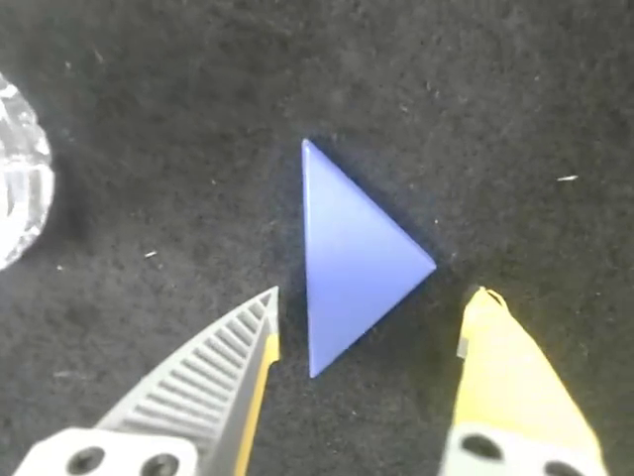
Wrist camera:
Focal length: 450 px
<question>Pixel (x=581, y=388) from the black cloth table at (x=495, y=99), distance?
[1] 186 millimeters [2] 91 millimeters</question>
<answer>[2] 91 millimeters</answer>
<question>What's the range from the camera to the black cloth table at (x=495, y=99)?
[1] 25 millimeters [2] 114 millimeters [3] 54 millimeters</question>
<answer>[2] 114 millimeters</answer>
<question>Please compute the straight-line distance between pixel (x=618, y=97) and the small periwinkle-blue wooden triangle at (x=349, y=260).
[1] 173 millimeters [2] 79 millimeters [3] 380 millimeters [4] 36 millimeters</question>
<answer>[2] 79 millimeters</answer>
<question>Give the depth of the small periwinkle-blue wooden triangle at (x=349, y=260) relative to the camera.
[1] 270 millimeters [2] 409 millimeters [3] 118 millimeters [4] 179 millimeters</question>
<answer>[3] 118 millimeters</answer>
